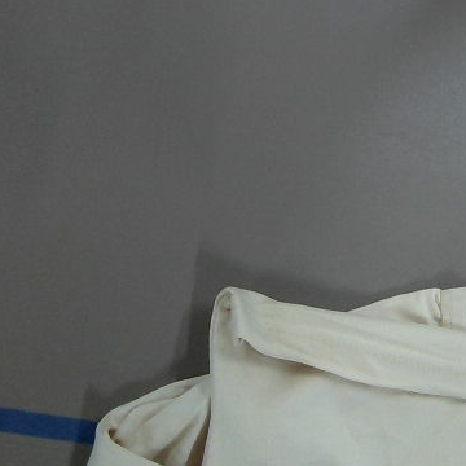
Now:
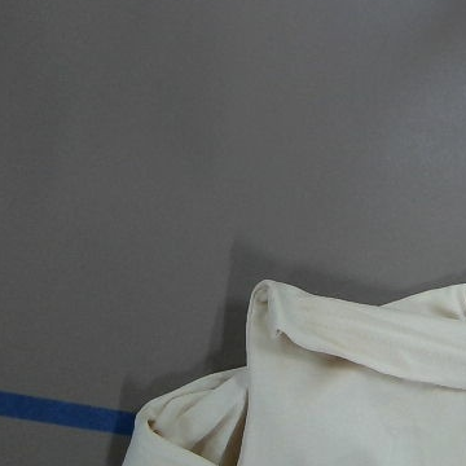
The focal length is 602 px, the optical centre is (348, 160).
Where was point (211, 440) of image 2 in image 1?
[174, 450]
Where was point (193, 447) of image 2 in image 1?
[155, 456]
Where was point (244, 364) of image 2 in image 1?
[207, 372]
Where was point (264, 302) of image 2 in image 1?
[228, 309]
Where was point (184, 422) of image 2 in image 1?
[146, 431]
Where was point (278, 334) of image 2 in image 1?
[241, 342]
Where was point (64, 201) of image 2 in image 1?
[24, 209]
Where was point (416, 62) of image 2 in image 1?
[385, 65]
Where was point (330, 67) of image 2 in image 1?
[298, 71]
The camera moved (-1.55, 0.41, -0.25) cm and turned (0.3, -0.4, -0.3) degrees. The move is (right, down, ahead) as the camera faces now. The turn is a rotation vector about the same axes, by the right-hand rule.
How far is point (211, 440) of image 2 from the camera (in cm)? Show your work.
Same point in image 1: (174, 450)
Lens distortion: small
Corrected for the turn = (174, 450) rotated by (-0.3, 0.4, 0.3) degrees = (177, 452)
Disparity in x = 177 - 211 = -34 px
Pixels from centre = 177 - 348 = -171 px
Depth = (focal length * move right - pixels from centre * move ahead) / disparity = (602 * (-1.55) - (-171) * (-0.25)) / (-34) = (-933.1 - 42.75) / (-34) = -975.85 / (-34) = 28.7 cm
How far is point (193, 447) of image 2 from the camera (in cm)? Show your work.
Same point in image 1: (155, 456)
Lens distortion: small
Corrected for the turn = (155, 456) rotated by (-0.3, 0.4, 0.3) degrees = (158, 458)
Disparity in x = 158 - 193 = -35 px
Pixels from centre = 158 - 348 = -190 px
Depth = (focal length * move right - pixels from centre * move ahead) / disparity = (602 * (-1.55) - (-190) * (-0.25)) / (-35) = (-933.1 - 47.5) / (-35) = -980.6 / (-35) = 28.0 cm
